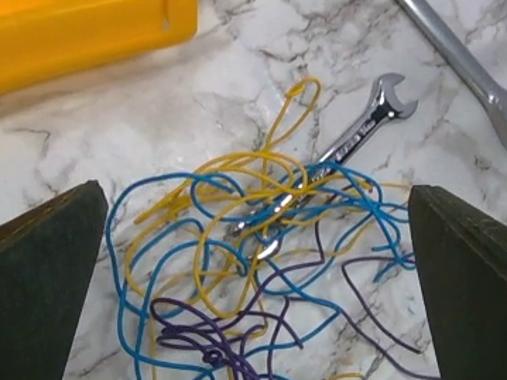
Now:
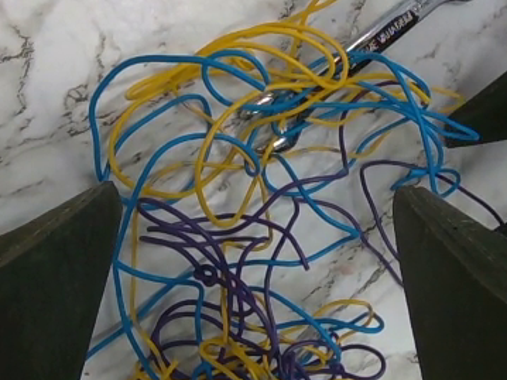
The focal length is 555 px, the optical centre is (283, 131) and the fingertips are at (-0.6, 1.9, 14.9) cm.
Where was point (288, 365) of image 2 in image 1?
out of view
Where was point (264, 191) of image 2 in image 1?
[257, 290]
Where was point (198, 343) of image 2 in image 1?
out of view
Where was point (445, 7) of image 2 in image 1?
[387, 126]
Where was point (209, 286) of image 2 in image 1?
[217, 369]
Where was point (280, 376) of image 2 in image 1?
out of view
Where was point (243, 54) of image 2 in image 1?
[223, 176]
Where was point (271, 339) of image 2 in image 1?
out of view
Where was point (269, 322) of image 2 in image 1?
out of view
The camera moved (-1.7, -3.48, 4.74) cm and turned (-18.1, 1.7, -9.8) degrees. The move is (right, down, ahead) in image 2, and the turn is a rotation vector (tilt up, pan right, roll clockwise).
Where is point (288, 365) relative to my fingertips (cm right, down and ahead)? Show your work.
In image 1: out of view, so can't triangulate
Estimated depth ~ 19.0 cm
Right of the camera = (x - centre x) * depth / focal length = (288 - 283) * 19.0 / 555 = 0.2 cm
Down from the camera = (y - centre y) * depth / focal length = (365 - 131) * 19.0 / 555 = 8.0 cm
Offset = (right, down, depth) - fingertips = (0.2, 8.0, 19.0) - (-0.6, 1.9, 14.9) = (0.8, 6.1, 4.1) cm
Would the fingertips close on that exact spot? no
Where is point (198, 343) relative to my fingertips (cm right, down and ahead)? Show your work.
In image 1: out of view, so can't triangulate
Estimated depth ~ 18.9 cm
Right of the camera = (x - centre x) * depth / focal length = (198 - 283) * 18.9 / 555 = -2.9 cm
Down from the camera = (y - centre y) * depth / focal length = (343 - 131) * 18.9 / 555 = 7.2 cm
Offset = (right, down, depth) - fingertips = (-2.9, 7.2, 18.9) - (-0.6, 1.9, 14.9) = (-2.3, 5.3, 4.0) cm
Would the fingertips close on that exact spot? no
